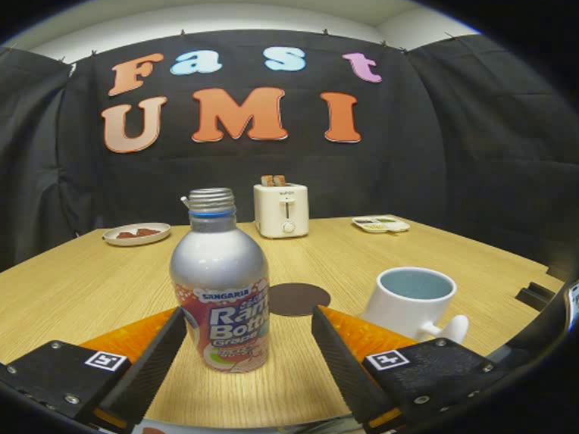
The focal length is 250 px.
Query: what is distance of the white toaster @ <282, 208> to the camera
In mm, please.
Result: 607
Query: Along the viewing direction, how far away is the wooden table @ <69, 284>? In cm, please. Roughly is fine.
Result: 28
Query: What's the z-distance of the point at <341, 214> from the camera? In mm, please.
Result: 924
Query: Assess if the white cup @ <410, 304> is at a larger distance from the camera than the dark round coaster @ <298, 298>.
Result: No
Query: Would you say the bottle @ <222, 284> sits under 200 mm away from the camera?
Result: Yes
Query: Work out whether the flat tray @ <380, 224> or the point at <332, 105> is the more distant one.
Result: point at <332, 105>
